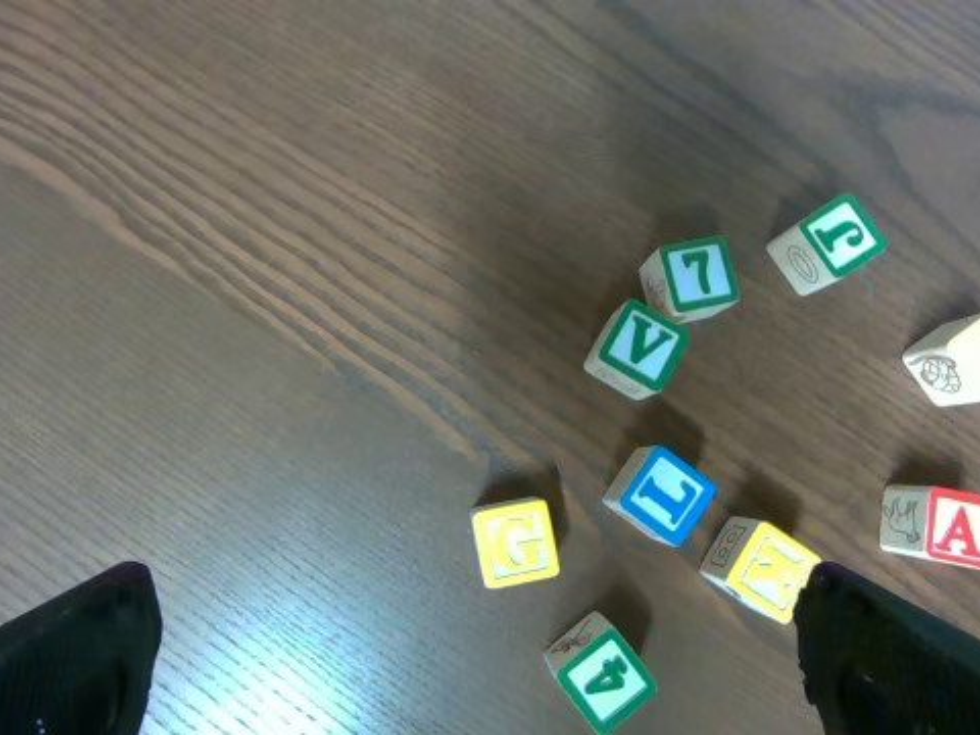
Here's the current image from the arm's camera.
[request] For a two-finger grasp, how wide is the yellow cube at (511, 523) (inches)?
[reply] About 1.2 inches
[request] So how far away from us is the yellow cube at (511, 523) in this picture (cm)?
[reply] About 26.3 centimetres
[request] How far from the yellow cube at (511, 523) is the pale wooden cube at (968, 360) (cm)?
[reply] About 20.7 centimetres
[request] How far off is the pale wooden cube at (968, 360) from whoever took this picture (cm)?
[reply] About 28.0 centimetres
